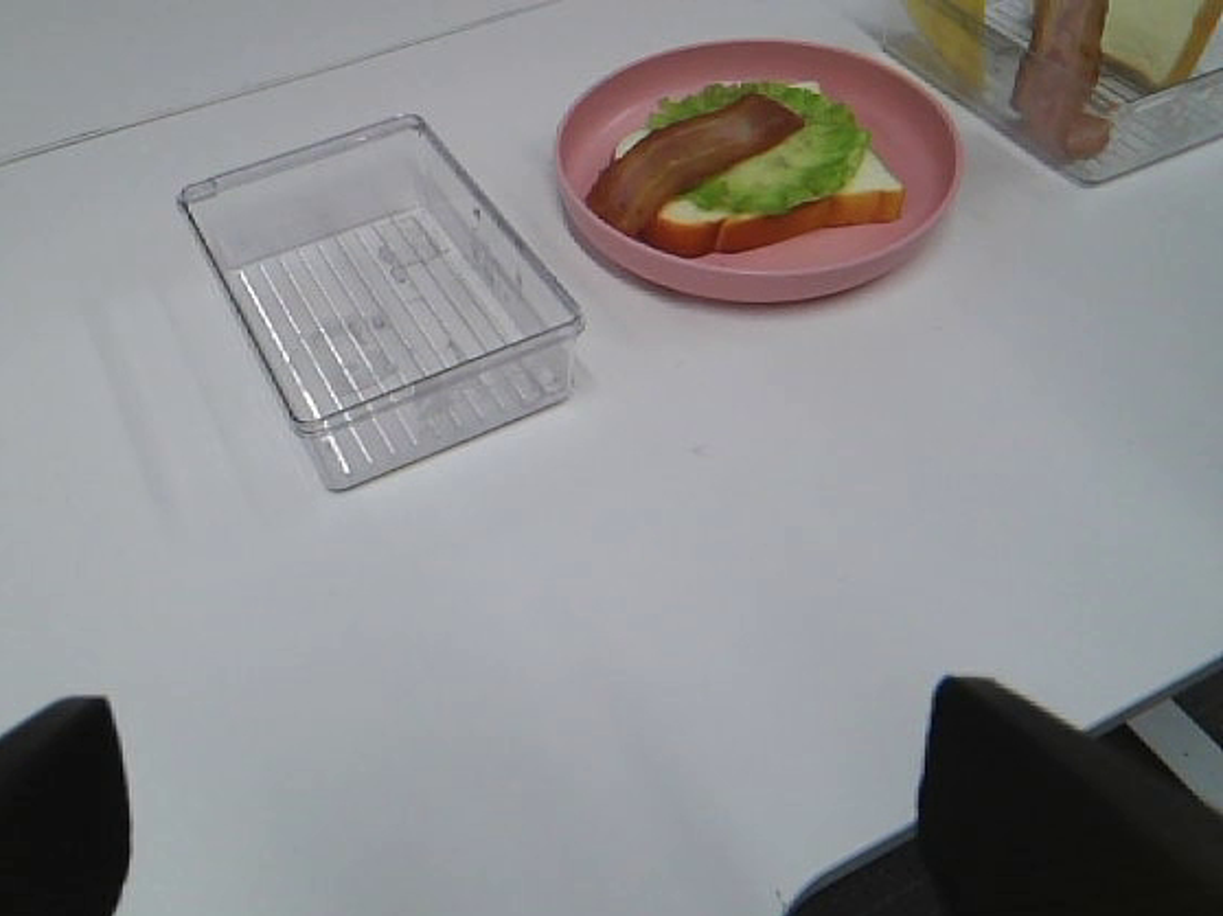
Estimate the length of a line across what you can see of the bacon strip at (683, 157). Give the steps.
Actual span: about 11.5 cm
Edge pixels: (596, 212), (773, 101)
Apparent span = sqrt((773 - 596)^2 + (212 - 101)^2) = 209 px
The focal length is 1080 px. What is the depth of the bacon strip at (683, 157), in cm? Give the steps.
Distance from the camera = focal length * actual span / apparent span = 1080 * 11.5 / 209 = 59.4 cm
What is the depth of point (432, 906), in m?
0.354
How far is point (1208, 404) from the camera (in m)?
0.477
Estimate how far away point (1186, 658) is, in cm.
39.8
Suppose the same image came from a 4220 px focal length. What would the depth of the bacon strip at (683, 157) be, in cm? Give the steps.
Distance from the camera = focal length * actual span / apparent span = 4220 * 11.5 / 209 = 232.2 cm
